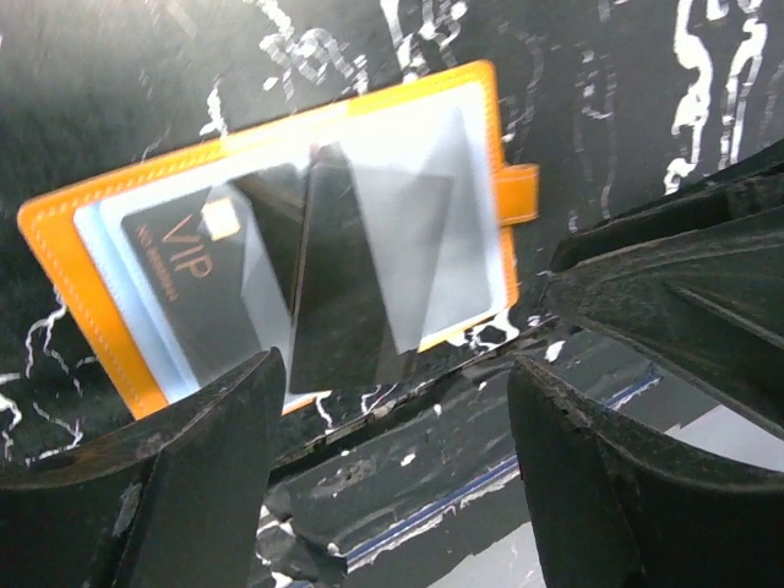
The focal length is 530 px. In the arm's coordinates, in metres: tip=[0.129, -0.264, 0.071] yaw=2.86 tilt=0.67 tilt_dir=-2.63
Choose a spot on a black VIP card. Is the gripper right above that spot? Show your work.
Black VIP card: at (186, 233)
Where the gripper would land: (327, 300)
Gap right in the image ≈ -0.042 m
Gap up in the image ≈ 0.031 m
Image right, in the arm's axes = (cos(yaw), sin(yaw)) = (cos(2.86), sin(2.86)) = (-0.961, 0.278)
Image up, in the arm's axes = (-sin(yaw), cos(yaw)) = (-0.278, -0.961)
Move = gap right × image right + gap up × image up = -0.042 × (-0.961, 0.278) + 0.031 × (-0.278, -0.961) = (0.032, -0.041) m
Goal = tip + move = (0.129, -0.264) + (0.032, -0.041) = (0.161, -0.305) m
Length of the move = √(0.032² + (-0.041)²) = 0.052 m
Lined up (within 0.02 m)? 0.052 ≥ 0.02, so no
